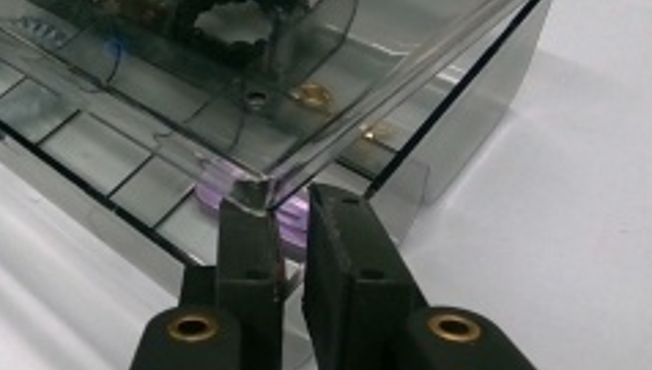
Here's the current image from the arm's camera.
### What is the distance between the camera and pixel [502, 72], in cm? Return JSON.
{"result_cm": 16.1}

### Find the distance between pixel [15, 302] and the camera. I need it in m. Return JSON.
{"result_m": 0.157}

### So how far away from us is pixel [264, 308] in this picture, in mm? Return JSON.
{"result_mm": 74}

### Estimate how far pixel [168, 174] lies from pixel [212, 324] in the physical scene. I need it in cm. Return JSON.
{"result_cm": 12.1}

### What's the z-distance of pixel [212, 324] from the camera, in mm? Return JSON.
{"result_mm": 67}

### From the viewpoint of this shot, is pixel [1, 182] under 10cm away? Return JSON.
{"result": false}

